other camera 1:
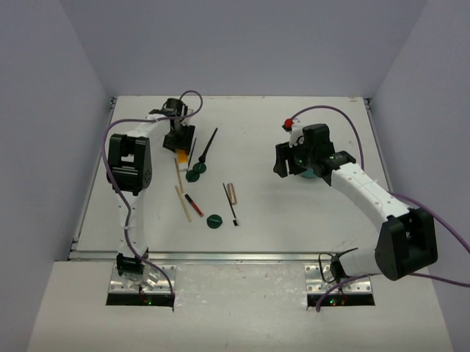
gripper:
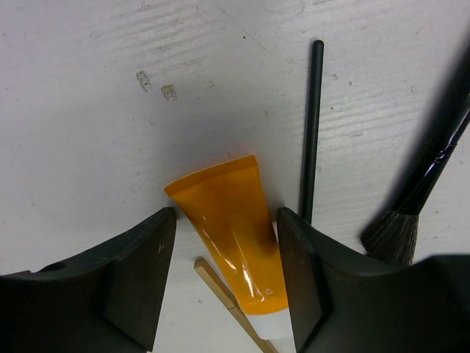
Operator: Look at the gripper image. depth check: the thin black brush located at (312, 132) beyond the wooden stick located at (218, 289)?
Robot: no
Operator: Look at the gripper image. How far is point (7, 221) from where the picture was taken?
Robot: 153 mm
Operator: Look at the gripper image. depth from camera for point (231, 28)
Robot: 108 mm
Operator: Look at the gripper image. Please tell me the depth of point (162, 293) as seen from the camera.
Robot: 120 mm
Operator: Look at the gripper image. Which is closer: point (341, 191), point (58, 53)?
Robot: point (58, 53)
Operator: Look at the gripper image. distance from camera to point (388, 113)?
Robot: 124 mm
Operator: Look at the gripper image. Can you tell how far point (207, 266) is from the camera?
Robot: 168 mm
